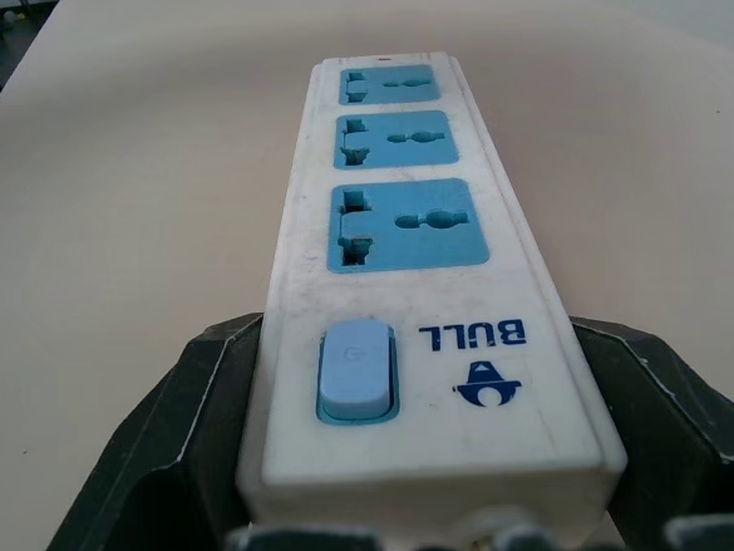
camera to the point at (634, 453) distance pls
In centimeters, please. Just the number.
6.7
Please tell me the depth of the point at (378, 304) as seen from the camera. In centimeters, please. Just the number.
8.8
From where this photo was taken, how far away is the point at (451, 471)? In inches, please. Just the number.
2.6
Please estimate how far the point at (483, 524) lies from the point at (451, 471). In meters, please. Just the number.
0.012
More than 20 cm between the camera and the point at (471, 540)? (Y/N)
N.
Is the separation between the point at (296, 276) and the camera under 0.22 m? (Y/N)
Y.
